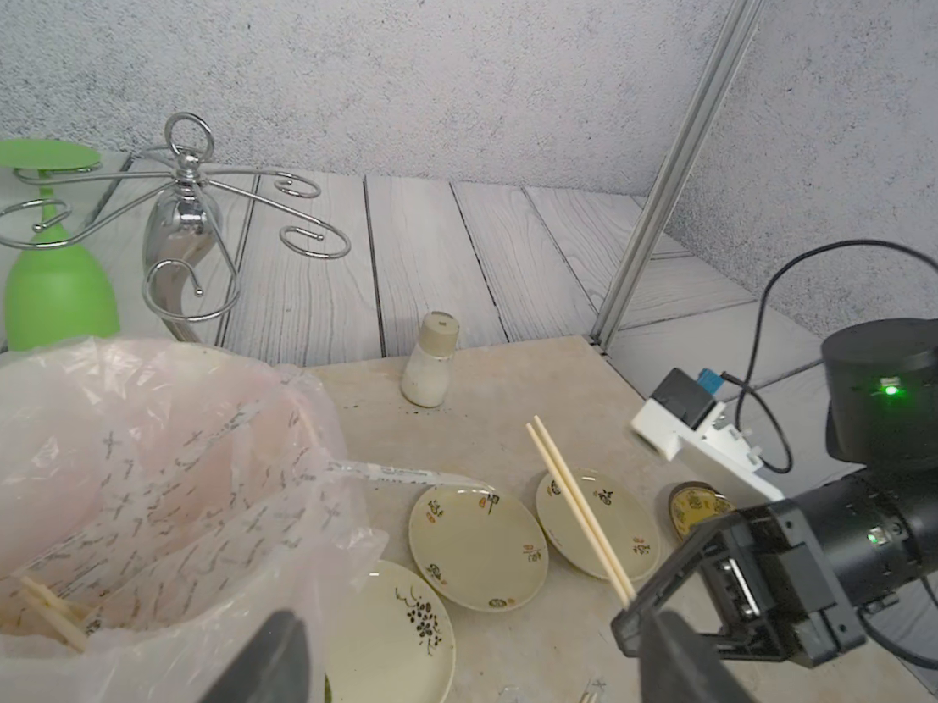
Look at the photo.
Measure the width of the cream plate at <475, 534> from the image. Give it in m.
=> ~0.146 meters.
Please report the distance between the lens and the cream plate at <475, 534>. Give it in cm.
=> ~60.3 centimeters.
